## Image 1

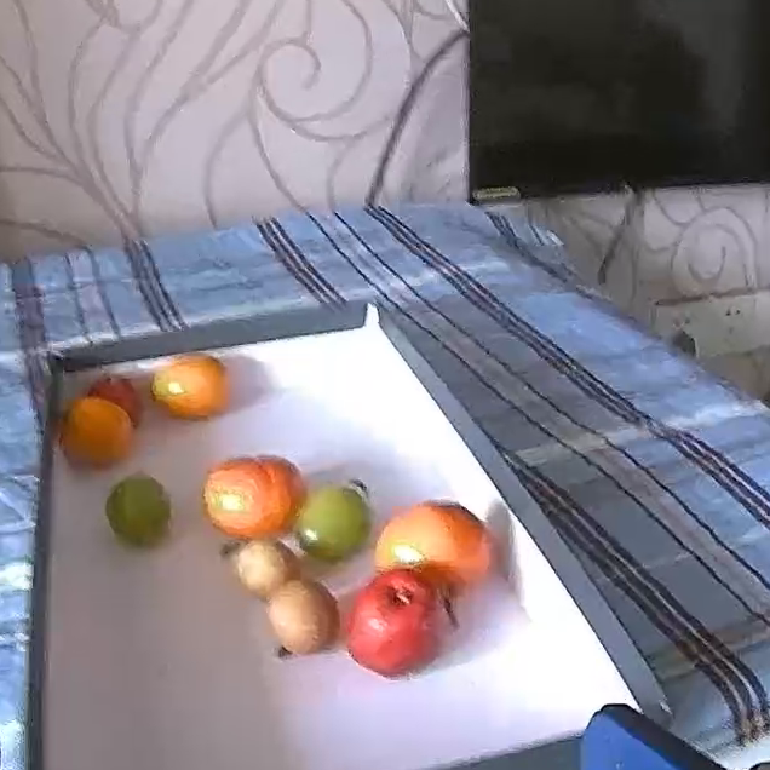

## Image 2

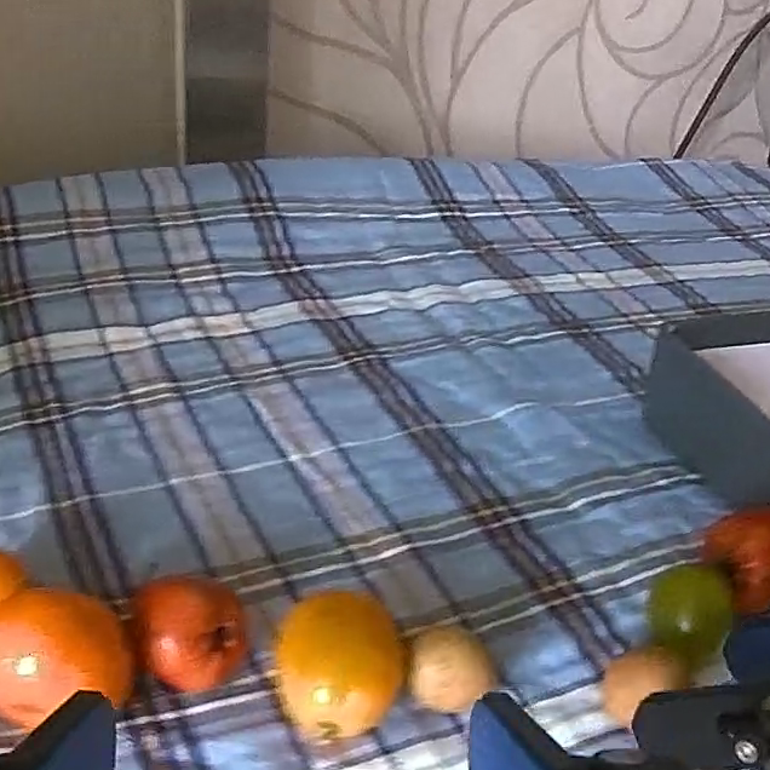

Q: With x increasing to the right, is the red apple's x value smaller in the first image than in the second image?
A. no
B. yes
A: A
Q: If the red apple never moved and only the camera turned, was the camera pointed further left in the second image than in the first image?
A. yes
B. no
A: B
